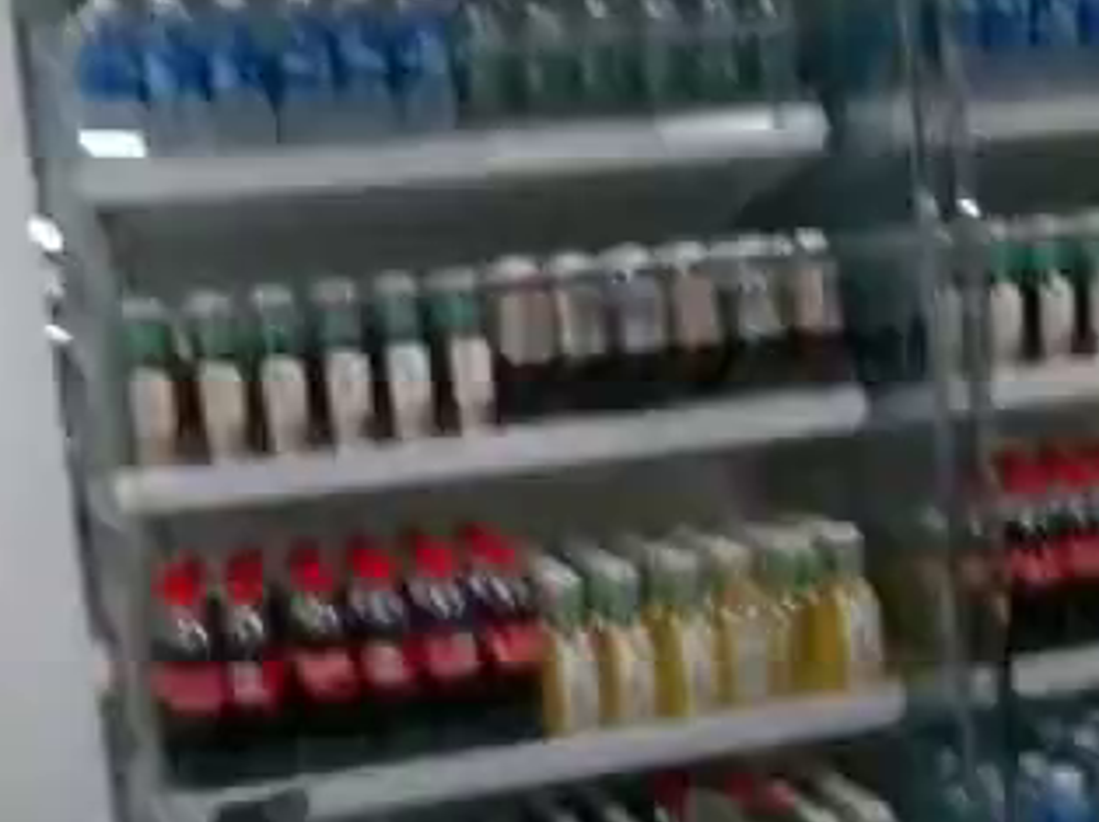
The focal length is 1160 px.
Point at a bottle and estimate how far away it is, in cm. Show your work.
Position in the image: (348, 376)
Edges: (342, 277), (347, 445)
Size in pixels = sqrt((347 - 342)**2 + (445 - 277)**2) = 168 px
Actual size ~ 19.3 cm
Depth = focal length * actual size / size in pixels = 1160 * 19.3 / 168 = 133.3 cm
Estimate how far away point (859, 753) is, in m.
1.55
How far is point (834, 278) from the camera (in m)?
1.39
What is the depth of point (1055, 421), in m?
1.78
